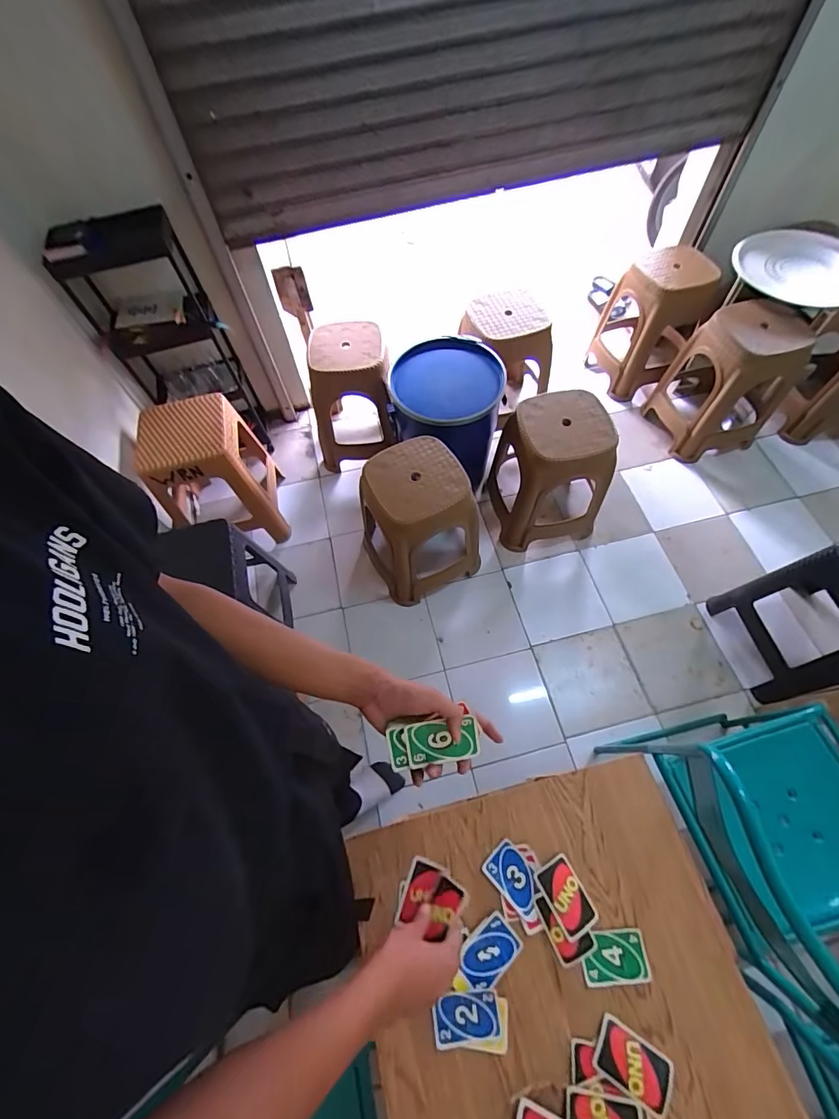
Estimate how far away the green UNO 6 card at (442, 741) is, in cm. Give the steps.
Endpoints: (401, 737), (478, 725)
True span ≈ 9.1 cm
Apparent span = √((478 − 401)² + (737 − 725)²) = 78 px
Focal length ≈ 430 px
Depth = focal length × true span ÷ apparent span = 430 × 9.1 ÷ 78 = 50.2 cm
